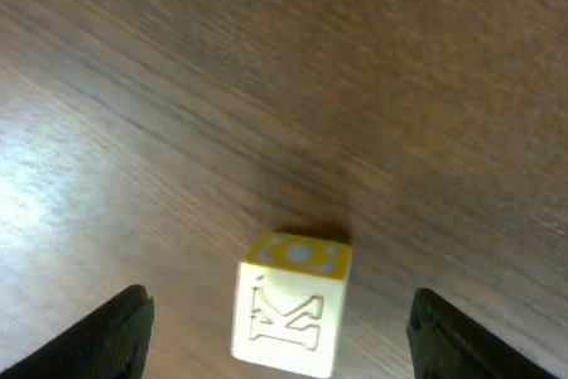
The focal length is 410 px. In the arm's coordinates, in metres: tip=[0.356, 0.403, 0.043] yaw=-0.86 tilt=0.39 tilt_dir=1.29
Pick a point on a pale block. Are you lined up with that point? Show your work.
Pale block: pixel (294, 268)
Spot straight below the gripper: (292, 276)
Gap right in the picture ≈ 0.000 m
Gap up in the picture ≈ 0.001 m
Picture right, in the arm's axes = (cos(yaw), sin(yaw)) = (cos(-0.86), sin(-0.86)) = (0.652, -0.758)
Picture up, in the arm's axes = (-sin(yaw), cos(yaw)) = (0.758, 0.652)
Move = gap right × picture right + gap up × picture up = 0.000 × (0.652, -0.758) + 0.001 × (0.758, 0.652) = (0.001, 0.001) m
New position = tip + move = (0.356, 0.403) + (0.001, 0.001) = (0.357, 0.404) m
Distance to move = √(0.001² + 0.001²) = 0.001 m
Lined up (within 0.02 m)? 0.001 < 0.02, so yes
